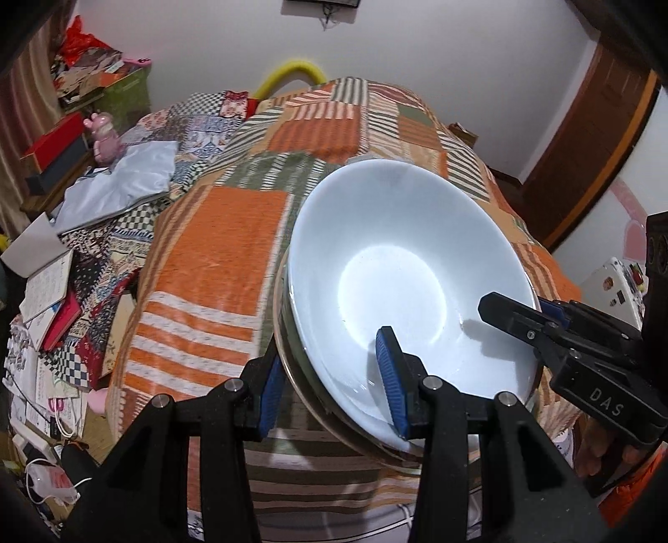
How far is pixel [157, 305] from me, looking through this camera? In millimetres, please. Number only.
200

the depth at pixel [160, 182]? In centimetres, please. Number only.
48.5

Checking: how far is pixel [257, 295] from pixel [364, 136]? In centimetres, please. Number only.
41.3

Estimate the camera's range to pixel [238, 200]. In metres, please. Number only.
0.311

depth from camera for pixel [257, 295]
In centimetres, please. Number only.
23.7

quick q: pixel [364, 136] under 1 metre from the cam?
yep

